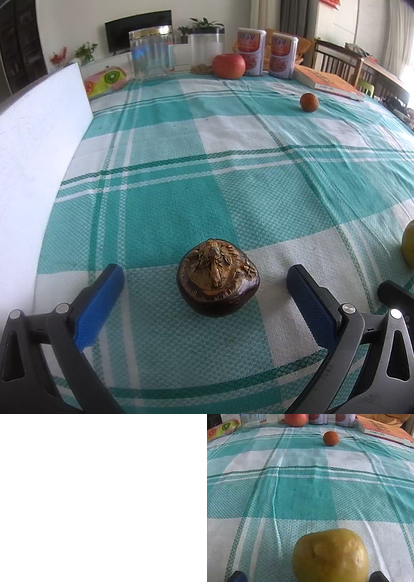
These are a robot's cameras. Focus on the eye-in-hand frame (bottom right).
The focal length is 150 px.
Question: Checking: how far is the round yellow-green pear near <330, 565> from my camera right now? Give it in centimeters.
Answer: 6.7 centimeters

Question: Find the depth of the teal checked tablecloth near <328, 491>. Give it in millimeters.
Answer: 178 millimeters

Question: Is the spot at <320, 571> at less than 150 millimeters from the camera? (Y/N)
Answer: Y

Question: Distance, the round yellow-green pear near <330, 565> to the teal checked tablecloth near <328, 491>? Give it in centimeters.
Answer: 11.9 centimeters

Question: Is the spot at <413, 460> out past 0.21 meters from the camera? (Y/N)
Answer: Y

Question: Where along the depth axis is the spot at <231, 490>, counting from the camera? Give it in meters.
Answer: 0.179 meters

